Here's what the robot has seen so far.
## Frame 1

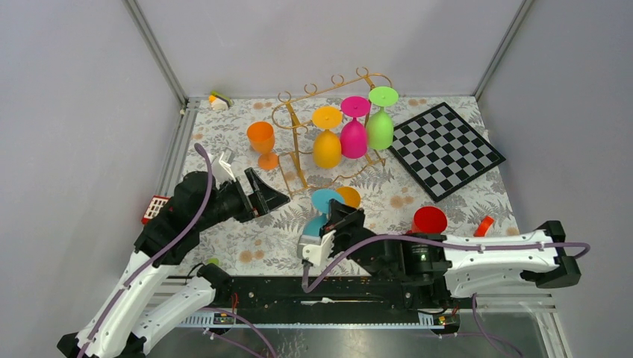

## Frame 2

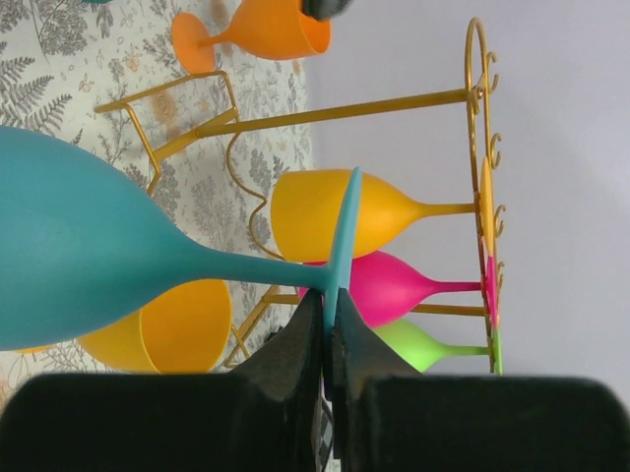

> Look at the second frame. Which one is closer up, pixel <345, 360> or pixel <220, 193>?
Pixel <345, 360>.
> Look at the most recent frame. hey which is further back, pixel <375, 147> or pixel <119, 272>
Pixel <375, 147>.
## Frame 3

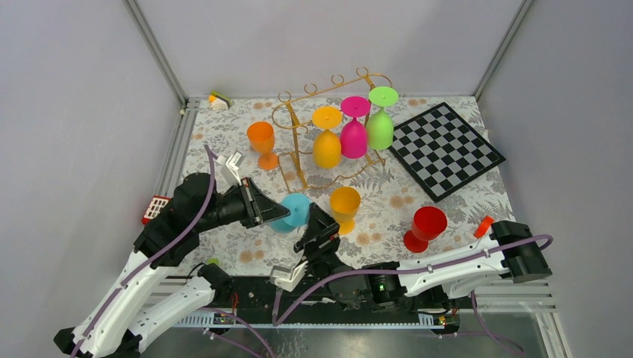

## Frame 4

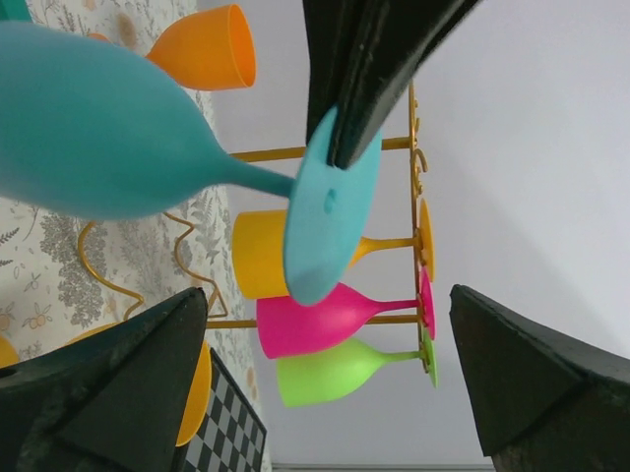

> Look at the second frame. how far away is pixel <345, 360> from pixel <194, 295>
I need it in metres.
About 0.254 m.
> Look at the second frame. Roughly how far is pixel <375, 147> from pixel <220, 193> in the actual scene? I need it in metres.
About 0.333 m.
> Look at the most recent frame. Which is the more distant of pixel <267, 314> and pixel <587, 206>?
Pixel <587, 206>.
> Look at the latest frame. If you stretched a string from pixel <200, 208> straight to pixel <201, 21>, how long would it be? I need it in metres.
About 0.331 m.
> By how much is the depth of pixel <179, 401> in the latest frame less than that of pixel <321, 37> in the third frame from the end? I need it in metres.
0.353 m.
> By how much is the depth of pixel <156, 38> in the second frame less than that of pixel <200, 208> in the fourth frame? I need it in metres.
0.231 m.
